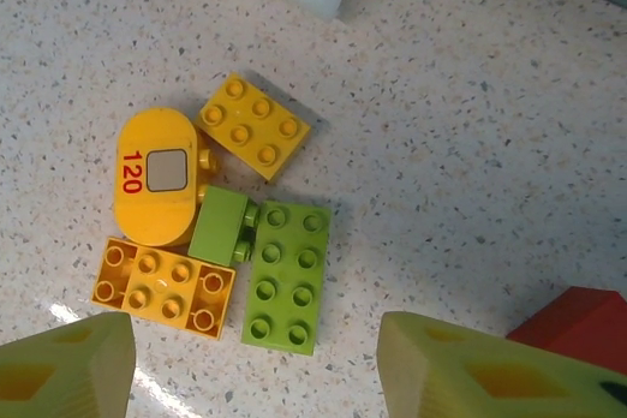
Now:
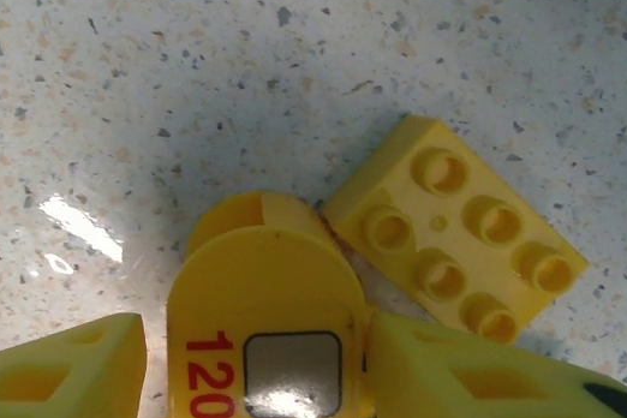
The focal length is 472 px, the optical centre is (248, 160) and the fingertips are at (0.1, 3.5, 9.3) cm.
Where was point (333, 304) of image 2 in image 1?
[183, 137]
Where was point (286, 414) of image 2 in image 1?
[163, 189]
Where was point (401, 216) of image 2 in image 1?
[218, 105]
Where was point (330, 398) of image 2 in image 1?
[182, 180]
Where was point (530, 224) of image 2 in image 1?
[278, 108]
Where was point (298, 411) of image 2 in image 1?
[168, 187]
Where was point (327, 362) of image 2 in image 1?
[181, 163]
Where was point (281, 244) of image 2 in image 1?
[162, 113]
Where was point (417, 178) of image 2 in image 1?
[228, 92]
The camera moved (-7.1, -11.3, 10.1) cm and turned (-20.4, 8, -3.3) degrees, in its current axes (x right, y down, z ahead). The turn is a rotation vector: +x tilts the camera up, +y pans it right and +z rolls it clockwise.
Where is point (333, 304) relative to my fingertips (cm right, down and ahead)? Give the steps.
Match in image 1: (183, 137)
Lens distortion: small
Corrected for the turn = (183, 137) rotated by (20.4, -8, 3.3) degrees = (111, -53)
Parallax in y = -53 - 304 = -357 px
Pixels from centre = -53 - 160 = -213 px
Depth = (focal length · move down - pixels from centre · move ahead) / parallax = (472 · (-11.3) - (-213) · 10.1) / (-357) = (-5333.6 - (-2151.3)) / (-357) = -3182.3 / (-357) = 8.9 cm
Right of the camera = (x - centre x) · depth / focal length = (333 - 248) · 8.9 / 472 = 1.6 cm
Down from the camera = (y - centre y) · depth / focal length = (304 - 160) · 8.9 / 472 = 2.7 cm
Offset = (right, down, depth) - fingertips = (1.6, 2.7, 8.9) - (0.1, 3.5, 9.3) = (1.5, -0.8, -0.4) cm
Is that point where the fingertips would close? yes
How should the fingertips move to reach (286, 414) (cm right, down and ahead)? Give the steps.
Match in image 1: (163, 189)
Lens distortion: small
Corrected for the turn = (163, 189) rotated by (20.4, -8, 3.3) degrees = (90, 7)
Parallax in y = 7 - 414 = -407 px
Pixels from centre = 7 - 160 = -153 px
Depth = (focal length · move down - pixels from centre · move ahead) / parallax = (472 · (-11.3) - (-153) · 10.1) / (-407) = (-5333.6 - (-1545.3)) / (-407) = -3788.3 / (-407) = 9.3 cm
Right of the camera = (x - centre x) · depth / focal length = (286 - 248) · 9.3 / 472 = 0.7 cm
Down from the camera = (y - centre y) · depth / focal length = (414 - 160) · 9.3 / 472 = 5.0 cm
Offset = (right, down, depth) - fingertips = (0.7, 5.0, 9.3) - (0.1, 3.5, 9.3) = (0.6, 1.5, 0.0) cm
Is that point where the fingertips would close? maybe
